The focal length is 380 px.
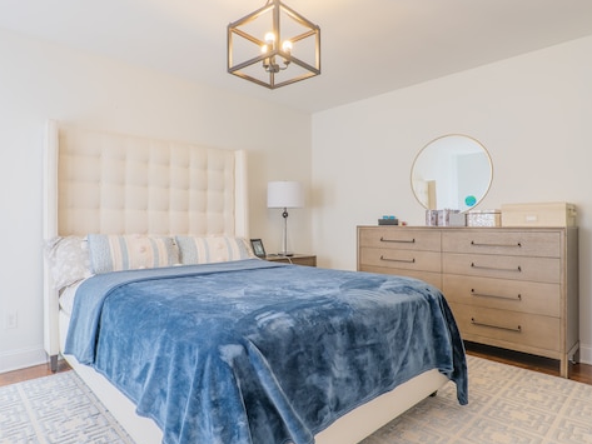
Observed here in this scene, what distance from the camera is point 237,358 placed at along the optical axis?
1.20 meters

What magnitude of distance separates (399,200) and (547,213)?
137 centimetres

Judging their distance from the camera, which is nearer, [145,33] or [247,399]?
[247,399]

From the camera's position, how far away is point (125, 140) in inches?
118

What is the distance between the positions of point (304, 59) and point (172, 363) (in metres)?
2.72

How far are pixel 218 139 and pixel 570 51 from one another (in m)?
3.03

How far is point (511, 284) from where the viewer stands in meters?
2.88

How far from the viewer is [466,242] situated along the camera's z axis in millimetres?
3085

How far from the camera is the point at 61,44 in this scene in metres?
2.76

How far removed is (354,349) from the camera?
1.60 metres

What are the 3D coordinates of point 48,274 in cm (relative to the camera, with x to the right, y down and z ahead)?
(-178, 38, 256)

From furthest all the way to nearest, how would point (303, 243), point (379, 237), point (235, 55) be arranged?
point (303, 243), point (379, 237), point (235, 55)

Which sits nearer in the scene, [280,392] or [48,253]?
[280,392]

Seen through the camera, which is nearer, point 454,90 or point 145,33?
point 145,33

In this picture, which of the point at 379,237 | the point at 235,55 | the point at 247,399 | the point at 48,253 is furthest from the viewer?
the point at 379,237

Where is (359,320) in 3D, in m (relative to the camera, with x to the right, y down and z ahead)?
(0.27, 0.42, 1.65)

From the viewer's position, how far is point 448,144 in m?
3.66

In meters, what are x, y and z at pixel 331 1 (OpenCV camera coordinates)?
(0.21, -1.38, 2.35)

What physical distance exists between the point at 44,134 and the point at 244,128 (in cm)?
195

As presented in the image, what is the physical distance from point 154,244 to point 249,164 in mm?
1643

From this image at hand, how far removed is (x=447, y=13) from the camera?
2.54 m

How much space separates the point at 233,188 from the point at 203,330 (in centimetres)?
261

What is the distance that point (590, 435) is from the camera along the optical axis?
193 cm
